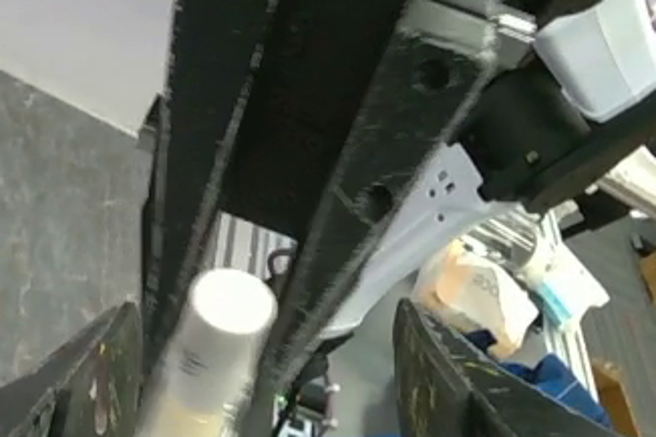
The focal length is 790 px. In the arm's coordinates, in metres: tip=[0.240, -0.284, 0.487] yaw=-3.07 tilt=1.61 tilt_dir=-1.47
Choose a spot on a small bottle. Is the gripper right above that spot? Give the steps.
Small bottle: at (204, 379)
Spot straight below the gripper: (261, 320)
Gap right in the picture ~ -0.004 m
Gap up in the picture ~ -0.007 m
Picture right, in the arm's axes = (cos(yaw), sin(yaw)) = (cos(-3.07), sin(-3.07)) = (-0.997, -0.072)
Picture up, in the arm's axes = (-sin(yaw), cos(yaw)) = (0.072, -0.997)
Move = gap right * picture right + gap up * picture up = -0.004 * (-0.997, -0.072) + (-0.007) * (0.072, -0.997) = (0.003, 0.007) m
New position = tip + move = (0.240, -0.284) + (0.003, 0.007) = (0.243, -0.277) m
Distance to move = sqrt(0.003**2 + 0.007**2) = 0.008 m
Lined up (within 0.02 m)? 0.008 < 0.02, so yes
